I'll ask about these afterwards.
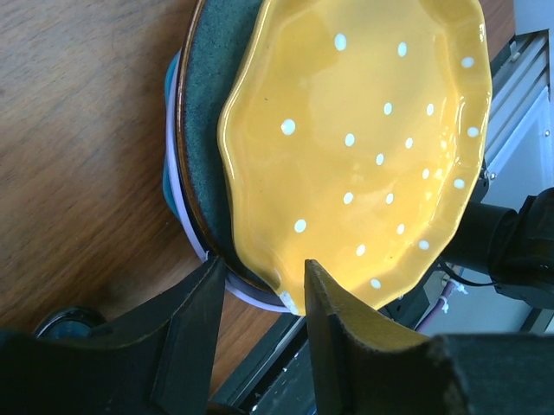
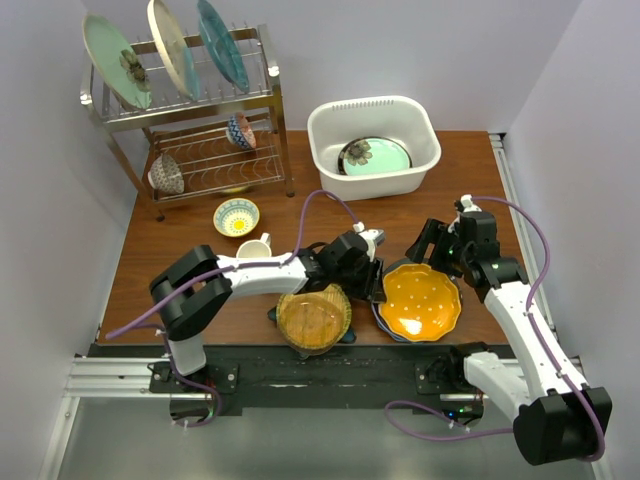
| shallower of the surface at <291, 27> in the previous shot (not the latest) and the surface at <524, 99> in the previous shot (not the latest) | The surface at <291, 27> in the previous shot (not the latest) |
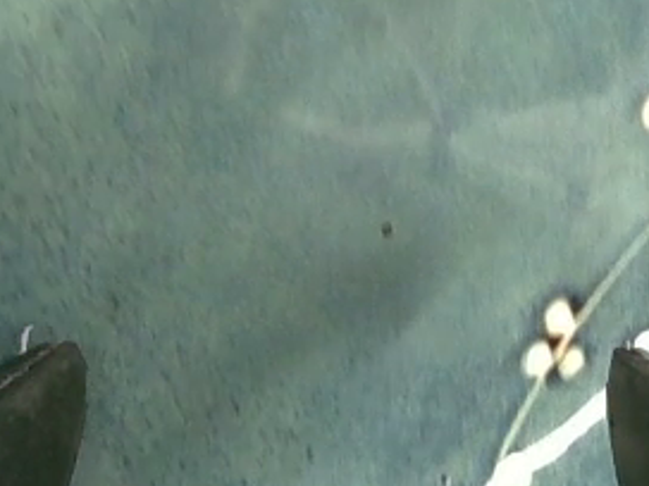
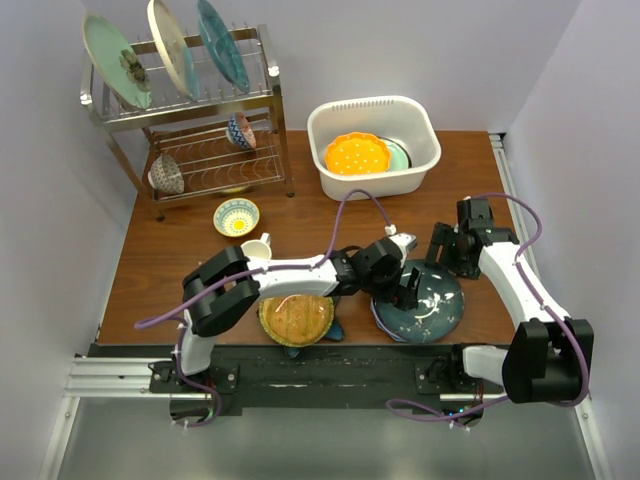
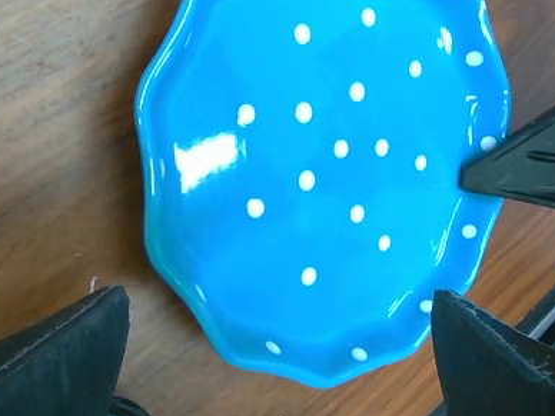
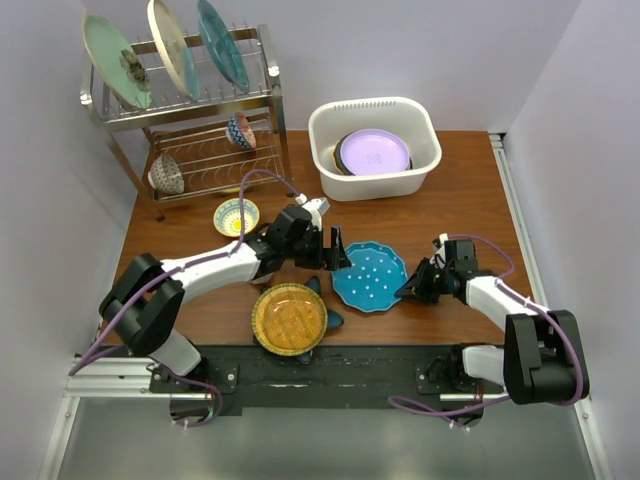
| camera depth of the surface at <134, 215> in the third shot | 14.6 cm |
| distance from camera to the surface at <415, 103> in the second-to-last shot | 26.0 cm |
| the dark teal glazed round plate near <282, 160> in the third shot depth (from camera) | 15.3 cm |
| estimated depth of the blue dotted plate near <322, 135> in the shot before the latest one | 23.5 cm |
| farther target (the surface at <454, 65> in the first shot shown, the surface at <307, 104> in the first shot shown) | The surface at <454, 65> in the first shot shown |
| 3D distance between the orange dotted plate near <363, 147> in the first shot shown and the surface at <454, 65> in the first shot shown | 8.4 cm |
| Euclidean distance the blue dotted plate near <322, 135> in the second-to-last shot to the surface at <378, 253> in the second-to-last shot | 6.5 cm |
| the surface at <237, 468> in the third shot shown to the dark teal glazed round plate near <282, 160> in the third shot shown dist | 5.4 cm |
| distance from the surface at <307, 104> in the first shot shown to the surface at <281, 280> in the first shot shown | 8.4 cm |
